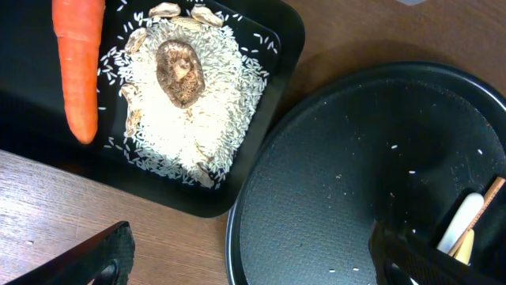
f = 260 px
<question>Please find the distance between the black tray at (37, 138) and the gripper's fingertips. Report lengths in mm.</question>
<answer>228 mm</answer>
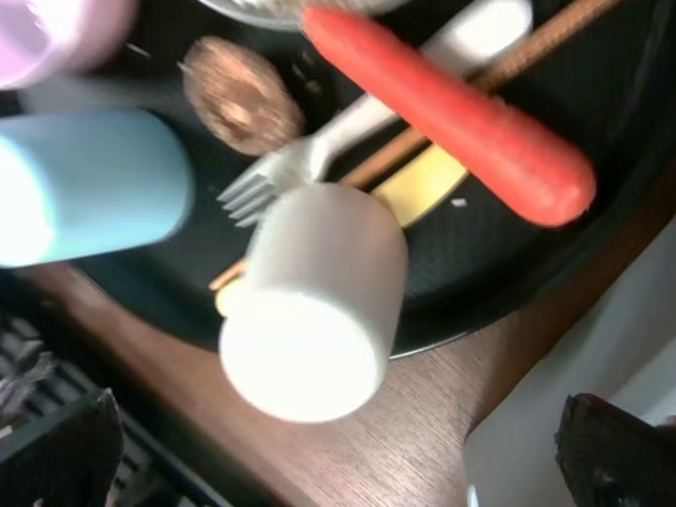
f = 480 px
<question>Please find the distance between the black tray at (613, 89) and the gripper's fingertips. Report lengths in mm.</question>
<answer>177 mm</answer>
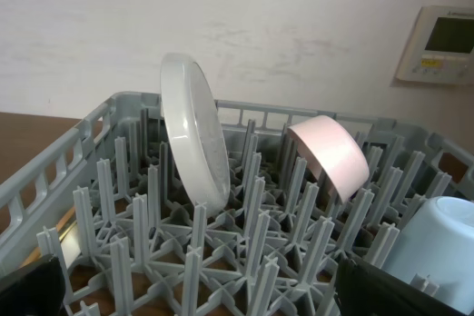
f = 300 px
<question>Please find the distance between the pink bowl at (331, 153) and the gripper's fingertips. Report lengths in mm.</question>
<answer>282 mm</answer>
